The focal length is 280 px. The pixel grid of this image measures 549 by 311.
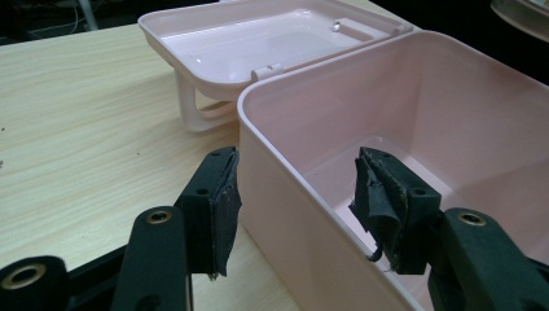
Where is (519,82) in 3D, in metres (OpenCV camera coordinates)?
(0.193, -0.058, 0.219)

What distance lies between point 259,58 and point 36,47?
324mm

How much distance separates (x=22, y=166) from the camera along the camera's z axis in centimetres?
25.5

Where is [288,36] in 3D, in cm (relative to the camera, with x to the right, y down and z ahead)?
(1.5, -12.8, 30.4)

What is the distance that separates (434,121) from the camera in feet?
0.934

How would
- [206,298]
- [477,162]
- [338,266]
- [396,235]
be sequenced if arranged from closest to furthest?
[396,235]
[338,266]
[206,298]
[477,162]

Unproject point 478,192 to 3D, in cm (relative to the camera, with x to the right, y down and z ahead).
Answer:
(20.1, 3.6, 27.5)

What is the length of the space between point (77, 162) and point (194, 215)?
25.1 cm

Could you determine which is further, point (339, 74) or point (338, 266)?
point (339, 74)

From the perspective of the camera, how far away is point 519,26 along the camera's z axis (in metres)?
0.173

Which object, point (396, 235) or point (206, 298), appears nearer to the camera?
point (396, 235)

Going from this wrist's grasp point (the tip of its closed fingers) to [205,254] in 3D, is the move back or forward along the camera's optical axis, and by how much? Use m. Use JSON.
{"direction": "back", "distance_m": 0.035}

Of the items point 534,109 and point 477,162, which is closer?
point 534,109

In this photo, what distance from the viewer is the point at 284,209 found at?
158 millimetres

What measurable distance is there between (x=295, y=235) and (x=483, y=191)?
221 mm

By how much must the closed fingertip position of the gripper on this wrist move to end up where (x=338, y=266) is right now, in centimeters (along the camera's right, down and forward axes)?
(2.1, 4.5, 1.9)

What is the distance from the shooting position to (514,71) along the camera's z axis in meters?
0.219

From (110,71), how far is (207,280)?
0.972 feet

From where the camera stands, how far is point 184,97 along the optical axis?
0.810 ft

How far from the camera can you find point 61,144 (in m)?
0.276

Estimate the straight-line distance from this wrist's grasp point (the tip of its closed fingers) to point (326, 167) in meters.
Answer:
0.188

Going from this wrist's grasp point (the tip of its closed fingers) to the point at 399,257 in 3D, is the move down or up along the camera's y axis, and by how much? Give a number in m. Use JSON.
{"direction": "down", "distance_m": 0.021}

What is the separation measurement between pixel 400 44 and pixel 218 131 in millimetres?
198

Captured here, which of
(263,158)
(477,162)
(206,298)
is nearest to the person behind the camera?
(263,158)

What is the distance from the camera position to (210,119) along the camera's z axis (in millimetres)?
283

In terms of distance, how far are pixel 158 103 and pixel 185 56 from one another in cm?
9.5

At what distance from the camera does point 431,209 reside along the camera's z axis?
0.244 ft
